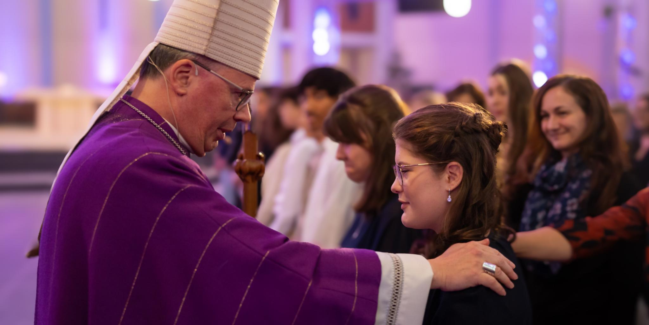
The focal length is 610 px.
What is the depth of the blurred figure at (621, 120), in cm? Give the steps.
Edges: (616, 103), (630, 139)
Physical span ~ 34.7 cm
Span in the image = sqrt((630 - 616)**2 + (139 - 103)**2) = 39 px
Depth = focal length * physical span / span in the image = 610 * 34.7 / 39 = 542.7 cm
